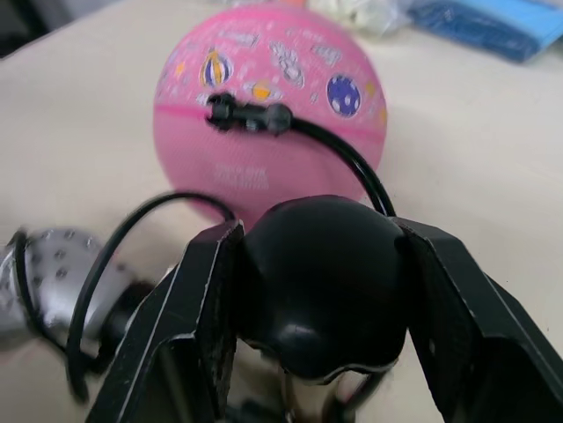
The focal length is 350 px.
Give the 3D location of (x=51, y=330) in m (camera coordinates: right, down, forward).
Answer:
(-0.135, 0.071, 0.199)

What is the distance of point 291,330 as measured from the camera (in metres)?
0.070

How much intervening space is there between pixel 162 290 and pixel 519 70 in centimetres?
53.1

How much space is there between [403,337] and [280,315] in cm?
2.8

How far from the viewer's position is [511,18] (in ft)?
1.444

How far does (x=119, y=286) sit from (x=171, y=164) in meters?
0.085

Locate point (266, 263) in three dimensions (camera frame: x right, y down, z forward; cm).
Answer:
(-0.4, 1.2, 7.9)

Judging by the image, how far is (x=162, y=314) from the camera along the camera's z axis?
6.1cm

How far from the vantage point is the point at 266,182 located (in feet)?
0.689

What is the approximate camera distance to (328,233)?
8.2 centimetres

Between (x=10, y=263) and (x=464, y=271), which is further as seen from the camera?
(x=10, y=263)

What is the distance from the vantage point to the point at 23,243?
0.208 metres

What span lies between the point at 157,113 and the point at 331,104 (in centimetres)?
11.6

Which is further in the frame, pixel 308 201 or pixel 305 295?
pixel 308 201

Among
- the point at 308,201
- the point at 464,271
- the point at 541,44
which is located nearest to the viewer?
the point at 464,271

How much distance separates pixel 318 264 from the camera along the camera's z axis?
7.6 centimetres

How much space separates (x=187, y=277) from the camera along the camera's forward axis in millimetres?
68

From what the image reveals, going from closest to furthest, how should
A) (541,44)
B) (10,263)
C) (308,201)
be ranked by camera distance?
(308,201), (10,263), (541,44)

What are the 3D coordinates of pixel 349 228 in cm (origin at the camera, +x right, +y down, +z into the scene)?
(1.6, 0.5, 8.3)

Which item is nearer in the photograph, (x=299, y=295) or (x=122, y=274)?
(x=299, y=295)

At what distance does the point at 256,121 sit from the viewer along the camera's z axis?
17.8 centimetres

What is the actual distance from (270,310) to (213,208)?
0.157 metres
